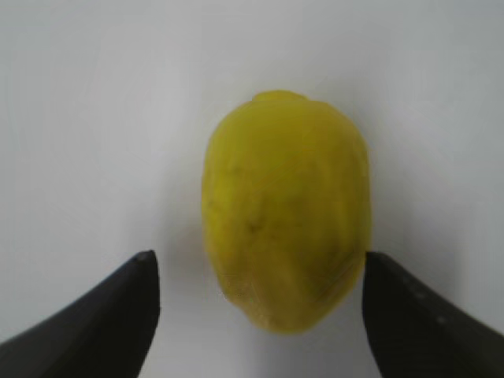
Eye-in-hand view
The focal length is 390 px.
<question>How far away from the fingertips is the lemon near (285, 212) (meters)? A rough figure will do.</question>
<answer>0.03 m</answer>
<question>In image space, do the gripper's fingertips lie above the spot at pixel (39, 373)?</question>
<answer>yes</answer>
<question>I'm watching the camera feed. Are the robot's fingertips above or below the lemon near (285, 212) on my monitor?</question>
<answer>below</answer>
